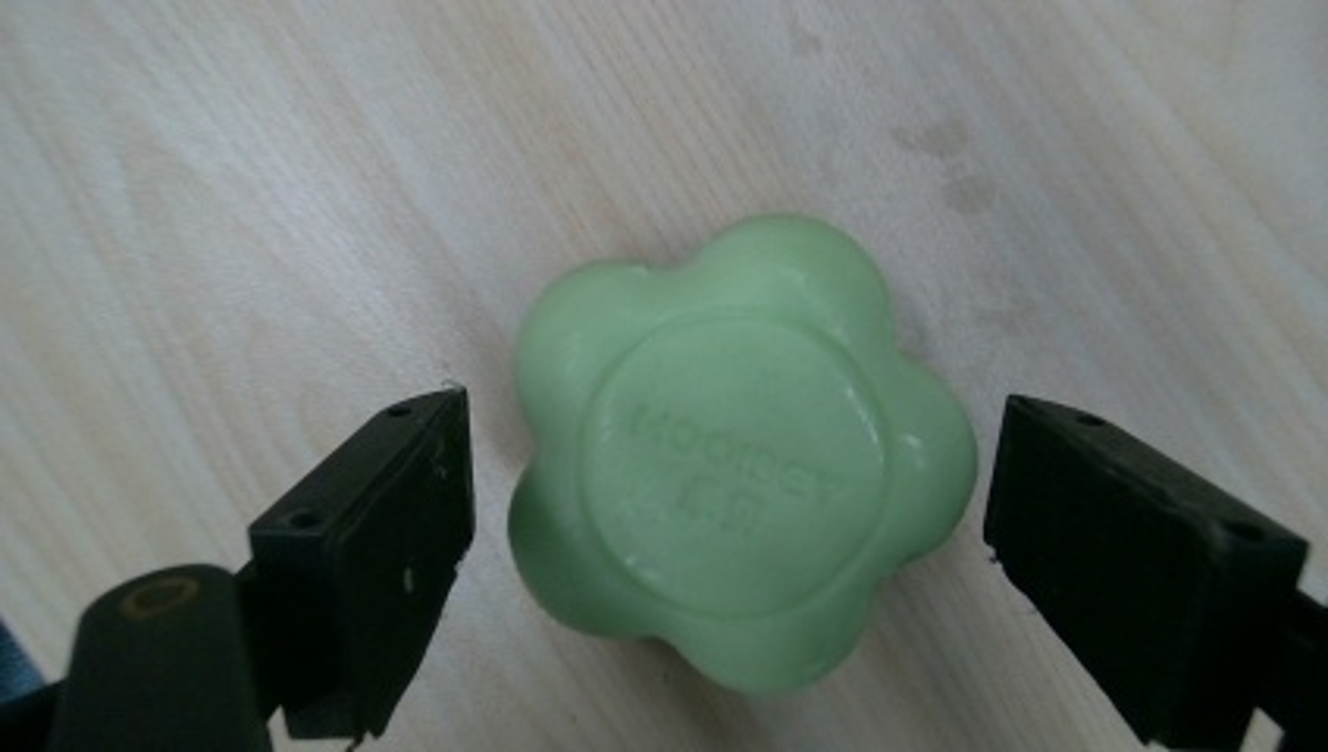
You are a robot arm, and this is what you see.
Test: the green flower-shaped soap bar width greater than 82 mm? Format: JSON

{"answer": false}

